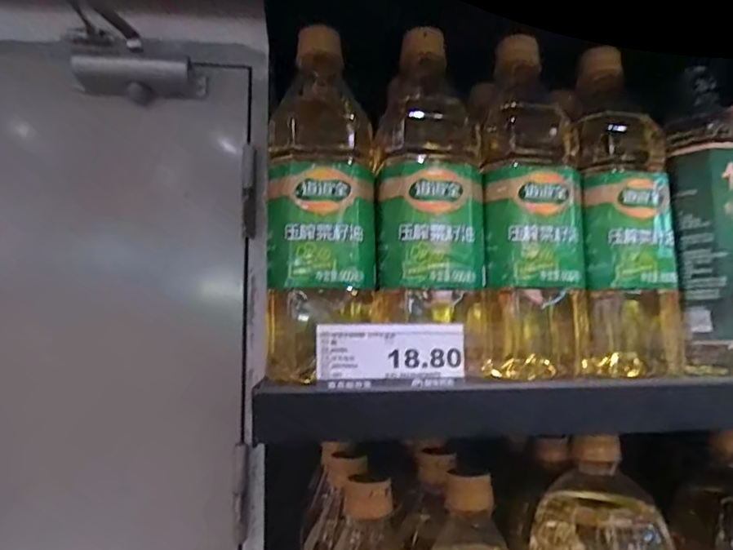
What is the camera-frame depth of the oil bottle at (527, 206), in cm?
39.3
